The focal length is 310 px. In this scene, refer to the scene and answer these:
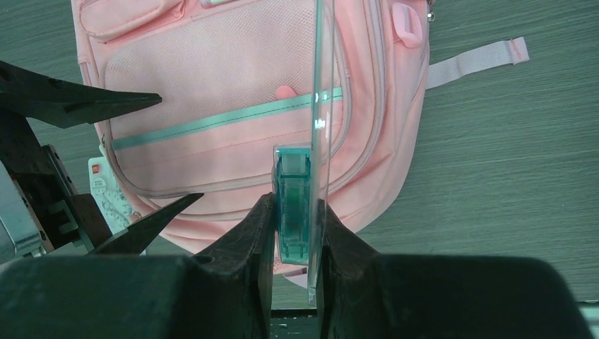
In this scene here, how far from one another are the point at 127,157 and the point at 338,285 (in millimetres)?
266

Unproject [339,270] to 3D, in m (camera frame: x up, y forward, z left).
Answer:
(-0.022, 0.067, -0.008)

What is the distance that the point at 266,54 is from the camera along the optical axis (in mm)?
244

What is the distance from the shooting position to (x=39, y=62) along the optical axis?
462 mm

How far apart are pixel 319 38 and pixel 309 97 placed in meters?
0.04

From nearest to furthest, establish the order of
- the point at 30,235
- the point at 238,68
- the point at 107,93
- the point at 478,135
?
the point at 30,235 → the point at 107,93 → the point at 238,68 → the point at 478,135

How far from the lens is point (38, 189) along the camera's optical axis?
0.629 feet

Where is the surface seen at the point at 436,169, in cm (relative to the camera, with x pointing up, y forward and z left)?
(0.1, 34.3, -15.3)

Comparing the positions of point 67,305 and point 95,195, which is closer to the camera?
point 67,305

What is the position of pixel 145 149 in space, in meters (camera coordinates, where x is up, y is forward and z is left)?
(0.019, 0.271, 0.139)

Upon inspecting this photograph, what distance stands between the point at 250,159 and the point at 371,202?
0.11 m

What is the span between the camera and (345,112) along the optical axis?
223mm

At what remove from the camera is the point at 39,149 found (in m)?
0.20

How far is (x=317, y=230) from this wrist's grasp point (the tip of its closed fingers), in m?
0.03

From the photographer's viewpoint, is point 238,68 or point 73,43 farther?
point 73,43

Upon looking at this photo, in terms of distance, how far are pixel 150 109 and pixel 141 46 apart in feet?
0.18

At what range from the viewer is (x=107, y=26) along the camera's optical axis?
0.27 m

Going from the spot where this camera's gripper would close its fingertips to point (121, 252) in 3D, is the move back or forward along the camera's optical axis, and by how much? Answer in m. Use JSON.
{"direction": "forward", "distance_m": 0.043}

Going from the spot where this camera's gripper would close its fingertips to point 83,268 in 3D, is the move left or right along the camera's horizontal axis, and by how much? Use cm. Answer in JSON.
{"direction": "left", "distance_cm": 2.1}

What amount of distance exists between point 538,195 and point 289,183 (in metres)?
0.32

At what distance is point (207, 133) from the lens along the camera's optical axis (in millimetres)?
262

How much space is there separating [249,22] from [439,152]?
24.2cm

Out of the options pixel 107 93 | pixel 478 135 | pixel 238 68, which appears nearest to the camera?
pixel 107 93

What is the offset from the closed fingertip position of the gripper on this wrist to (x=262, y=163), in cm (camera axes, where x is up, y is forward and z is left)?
(2.3, 10.6, 2.9)

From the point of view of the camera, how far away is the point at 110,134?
280 mm

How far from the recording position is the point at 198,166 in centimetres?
26.7

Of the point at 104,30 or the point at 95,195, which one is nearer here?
the point at 104,30
